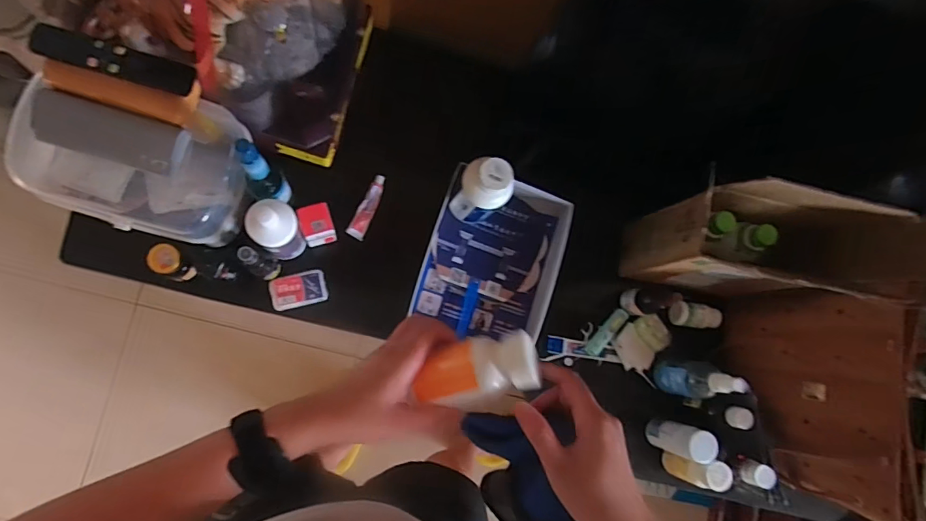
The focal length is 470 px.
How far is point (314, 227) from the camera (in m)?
0.670
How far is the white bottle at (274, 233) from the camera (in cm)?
64.2
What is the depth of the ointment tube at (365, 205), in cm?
74.2
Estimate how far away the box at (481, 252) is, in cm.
74.5
